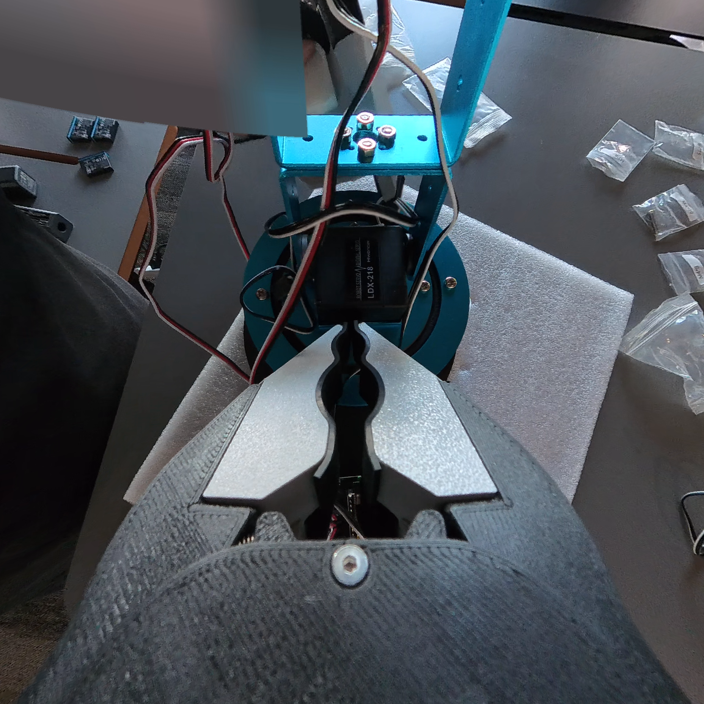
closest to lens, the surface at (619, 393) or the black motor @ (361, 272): The black motor @ (361, 272)
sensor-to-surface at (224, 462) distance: 72 millimetres
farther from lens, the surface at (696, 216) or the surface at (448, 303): The surface at (696, 216)
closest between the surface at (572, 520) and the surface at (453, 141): The surface at (572, 520)
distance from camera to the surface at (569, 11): 322 millimetres
